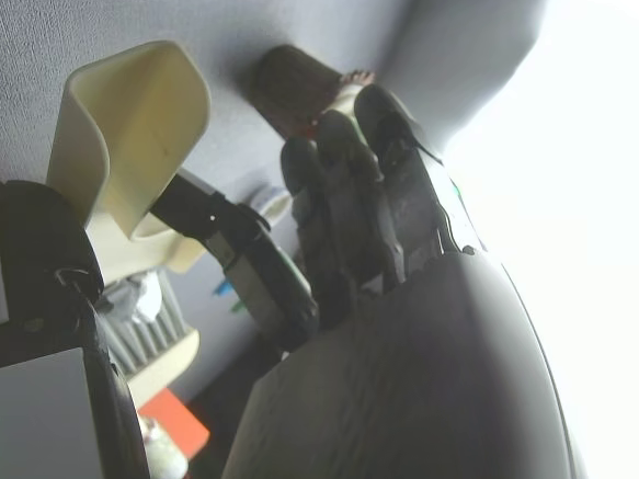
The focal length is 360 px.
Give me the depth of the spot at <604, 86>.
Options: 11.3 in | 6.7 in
11.3 in
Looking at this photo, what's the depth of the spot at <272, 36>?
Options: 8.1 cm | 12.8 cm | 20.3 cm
20.3 cm
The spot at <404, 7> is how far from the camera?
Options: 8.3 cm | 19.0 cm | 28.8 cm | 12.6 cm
28.8 cm
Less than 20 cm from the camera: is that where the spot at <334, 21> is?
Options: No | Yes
No
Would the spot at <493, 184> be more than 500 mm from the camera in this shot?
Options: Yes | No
No
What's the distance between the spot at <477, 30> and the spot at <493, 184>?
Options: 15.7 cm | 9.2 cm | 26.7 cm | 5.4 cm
15.7 cm
